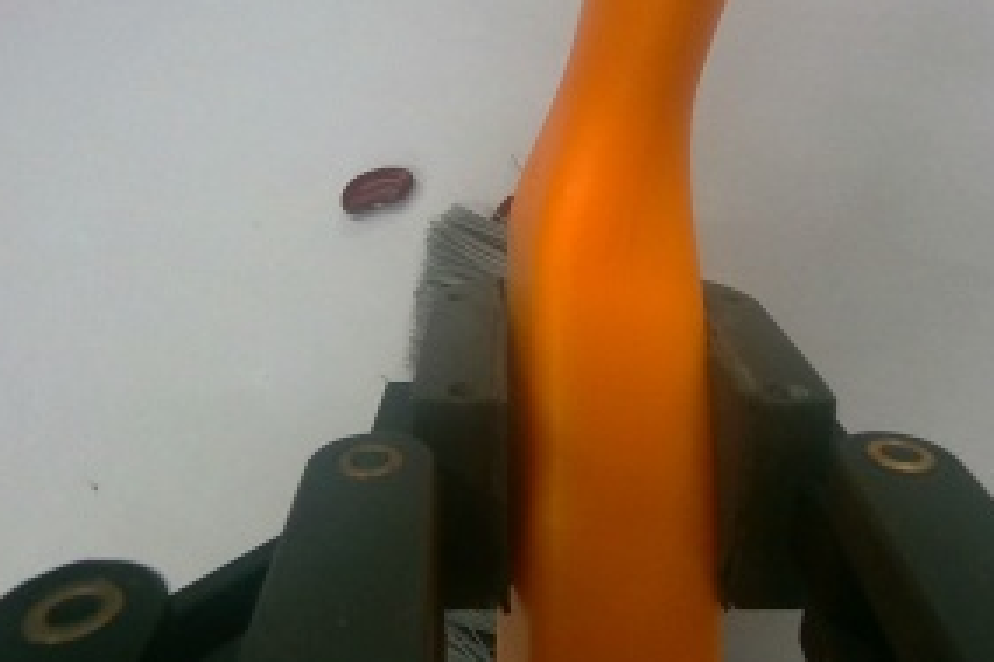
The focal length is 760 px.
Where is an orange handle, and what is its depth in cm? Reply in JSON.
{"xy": [610, 628], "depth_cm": 7.8}
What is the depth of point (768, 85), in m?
0.141
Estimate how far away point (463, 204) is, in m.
0.152
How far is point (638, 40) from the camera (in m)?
0.071
